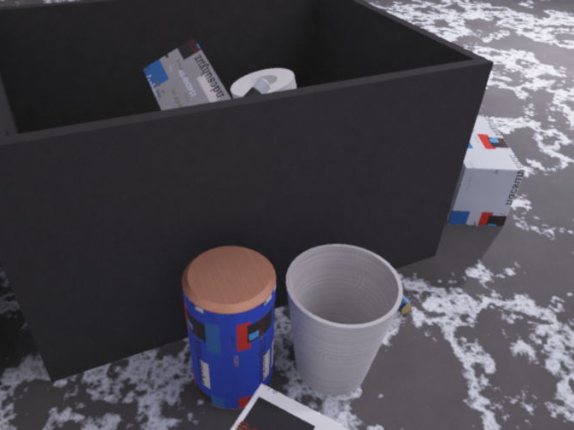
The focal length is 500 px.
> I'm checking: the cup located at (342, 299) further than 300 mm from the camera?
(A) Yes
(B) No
A
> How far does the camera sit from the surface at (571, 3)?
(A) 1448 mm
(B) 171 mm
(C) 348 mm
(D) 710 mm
A
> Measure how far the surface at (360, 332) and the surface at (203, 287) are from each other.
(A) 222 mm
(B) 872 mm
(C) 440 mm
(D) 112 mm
D
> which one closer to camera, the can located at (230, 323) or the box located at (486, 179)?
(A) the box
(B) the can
B
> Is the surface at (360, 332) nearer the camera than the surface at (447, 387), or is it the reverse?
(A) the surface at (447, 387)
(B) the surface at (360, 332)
B
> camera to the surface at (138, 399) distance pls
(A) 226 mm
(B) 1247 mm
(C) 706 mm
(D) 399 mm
D
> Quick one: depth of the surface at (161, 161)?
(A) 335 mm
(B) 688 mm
A
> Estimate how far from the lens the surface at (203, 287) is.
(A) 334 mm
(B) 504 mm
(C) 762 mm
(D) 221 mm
A
